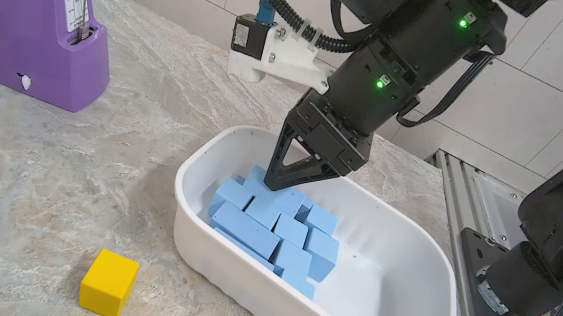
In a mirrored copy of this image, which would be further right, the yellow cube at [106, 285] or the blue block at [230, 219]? the yellow cube
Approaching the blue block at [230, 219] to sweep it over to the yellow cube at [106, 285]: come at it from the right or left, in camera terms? right
